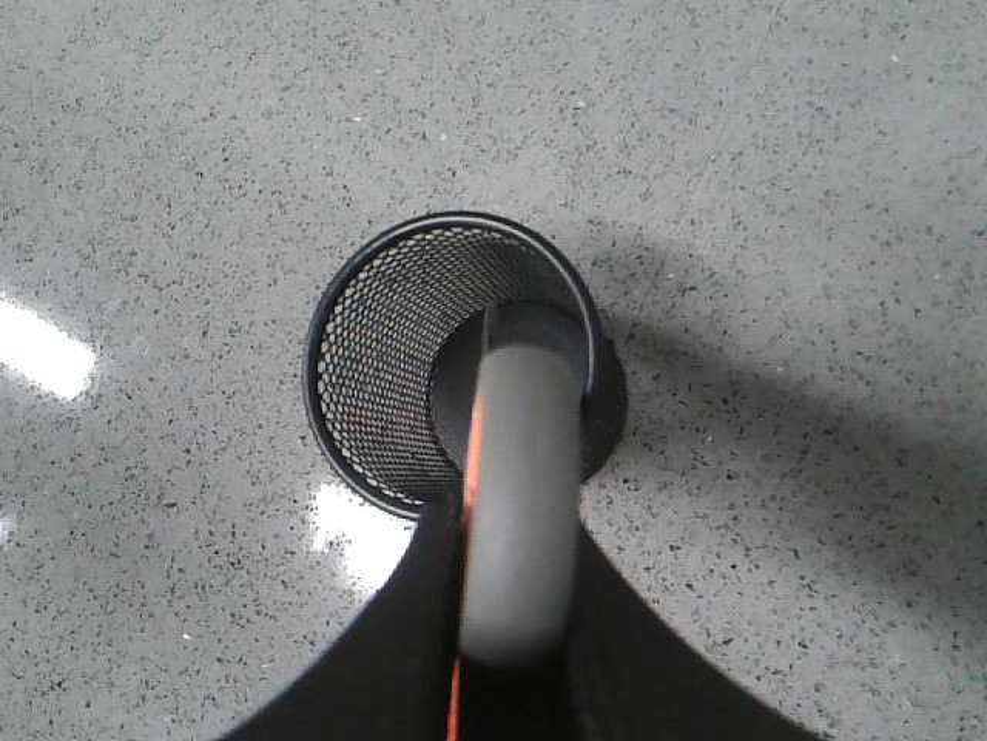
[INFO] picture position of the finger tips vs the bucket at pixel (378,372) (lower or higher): lower
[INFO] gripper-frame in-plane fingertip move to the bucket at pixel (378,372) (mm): left by 40, down by 26
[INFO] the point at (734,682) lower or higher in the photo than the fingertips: lower
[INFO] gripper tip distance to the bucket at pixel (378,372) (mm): 151
